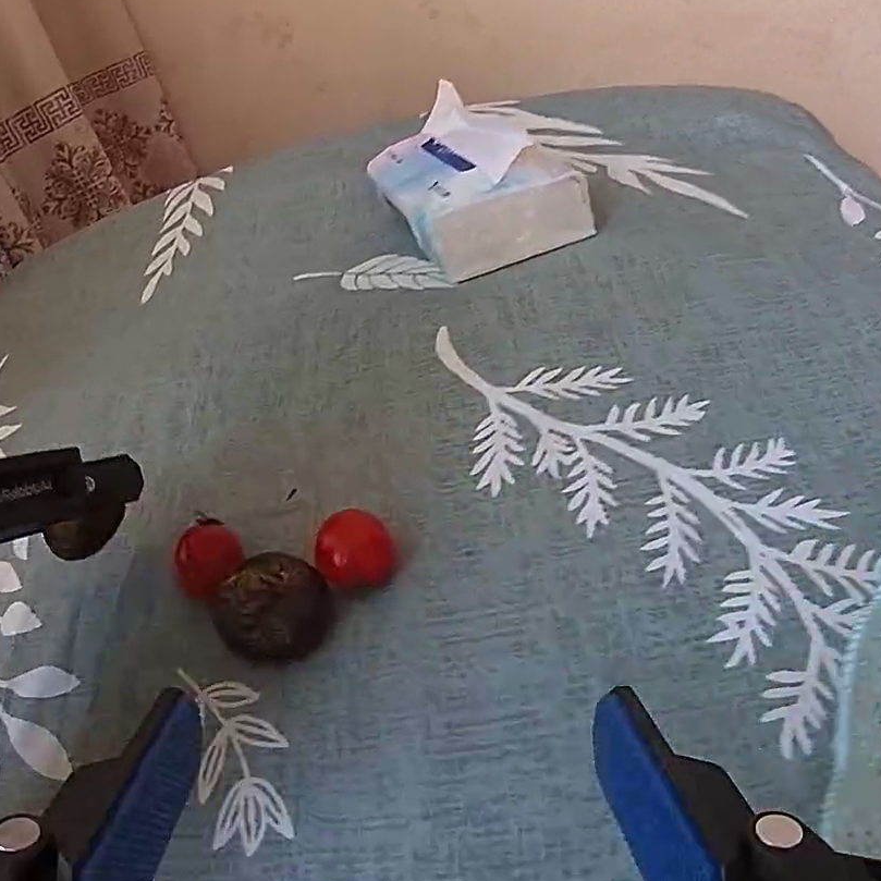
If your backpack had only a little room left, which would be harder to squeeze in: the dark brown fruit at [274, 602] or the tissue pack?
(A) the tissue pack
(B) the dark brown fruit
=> A
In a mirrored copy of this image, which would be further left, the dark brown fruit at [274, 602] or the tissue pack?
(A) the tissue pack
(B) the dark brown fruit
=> A
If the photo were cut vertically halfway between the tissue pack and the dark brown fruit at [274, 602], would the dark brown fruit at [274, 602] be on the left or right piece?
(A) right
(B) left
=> B
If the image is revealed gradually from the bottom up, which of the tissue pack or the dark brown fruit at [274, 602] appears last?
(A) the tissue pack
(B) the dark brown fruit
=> A
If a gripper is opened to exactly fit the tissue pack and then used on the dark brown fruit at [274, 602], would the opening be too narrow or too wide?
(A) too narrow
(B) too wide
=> B
